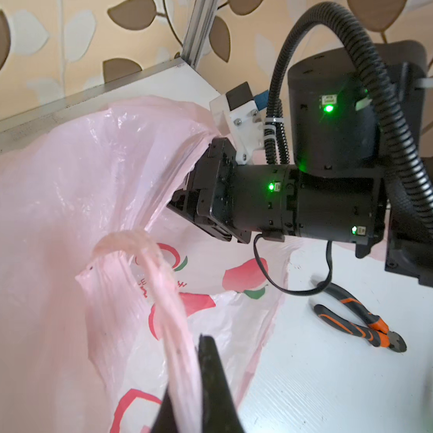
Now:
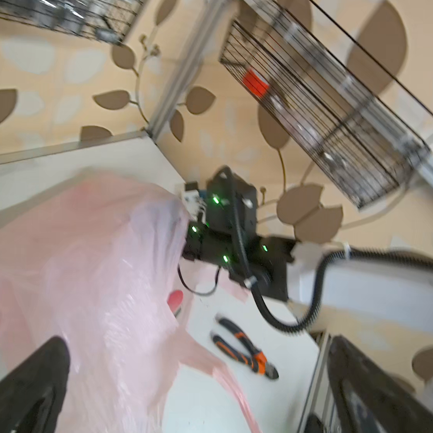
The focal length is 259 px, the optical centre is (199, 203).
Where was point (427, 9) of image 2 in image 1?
out of view
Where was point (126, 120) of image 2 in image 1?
[155, 44]
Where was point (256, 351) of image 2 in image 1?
[373, 318]
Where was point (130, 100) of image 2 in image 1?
[157, 11]
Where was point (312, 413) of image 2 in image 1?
out of view
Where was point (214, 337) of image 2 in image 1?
[316, 307]
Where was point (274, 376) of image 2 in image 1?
[401, 348]
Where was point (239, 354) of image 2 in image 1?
[352, 325]
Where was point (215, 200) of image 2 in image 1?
[326, 107]
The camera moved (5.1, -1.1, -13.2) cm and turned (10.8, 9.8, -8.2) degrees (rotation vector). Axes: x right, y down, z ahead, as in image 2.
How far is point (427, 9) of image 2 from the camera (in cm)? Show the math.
Same point in image 1: out of view, so can't triangulate
Depth by eye ≈ 41.9 cm
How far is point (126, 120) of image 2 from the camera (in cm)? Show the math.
Same point in image 1: (155, 44)
Lens distortion: small, but non-square pixels can throw off triangulation
Depth by eye ≈ 69.8 cm
